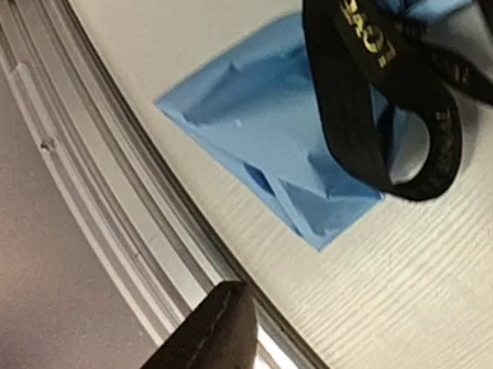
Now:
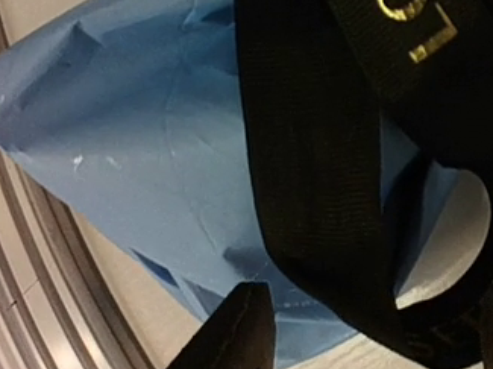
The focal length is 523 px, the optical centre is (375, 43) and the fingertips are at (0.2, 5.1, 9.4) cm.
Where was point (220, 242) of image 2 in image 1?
[307, 151]
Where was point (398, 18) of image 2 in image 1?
[374, 51]
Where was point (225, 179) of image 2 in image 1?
[308, 123]
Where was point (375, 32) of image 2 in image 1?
[365, 56]
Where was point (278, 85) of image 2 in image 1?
[326, 80]
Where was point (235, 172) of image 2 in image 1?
[313, 119]
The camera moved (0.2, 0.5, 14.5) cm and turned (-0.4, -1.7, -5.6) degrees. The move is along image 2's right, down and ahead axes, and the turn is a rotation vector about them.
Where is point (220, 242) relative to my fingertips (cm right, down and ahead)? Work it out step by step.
Match in image 1: (307, 151)
Lens distortion: too large to triangulate
Estimated depth ≈ 10.0 cm
Right of the camera ≈ -3.2 cm
Down from the camera ≈ 4.1 cm
From the fingertips = (right, down, depth) - fingertips = (-3.2, 4.1, 10.0) - (0.2, 5.1, 9.4) = (-3.4, -1.0, 0.6) cm
Is that point where the fingertips would close? maybe
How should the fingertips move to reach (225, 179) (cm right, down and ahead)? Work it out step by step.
Match in image 1: (308, 123)
Lens distortion: noticeable, but triangulation still works here
Corrected for the turn = (308, 123) rotated by (0.4, 1.7, 5.6) degrees = (316, 113)
Parallax in x = 316 - 225 = 91 px
Pixels from centre = 316 - 375 = -59 px
Depth = (focal length · move right - pixels from centre · move ahead) / parallax = (523 · 0.2 - (-59) · 14.5) / 91 = (104.6 - (-855.5)) / 91 = 960.1 / 91 = 10.6 cm
Right of the camera ≈ -3.2 cm
Down from the camera ≈ 2.9 cm
From the fingertips = (right, down, depth) - fingertips = (-3.2, 2.9, 10.6) - (0.2, 5.1, 9.4) = (-3.4, -2.2, 1.2) cm
Is that point where the fingertips would close? no
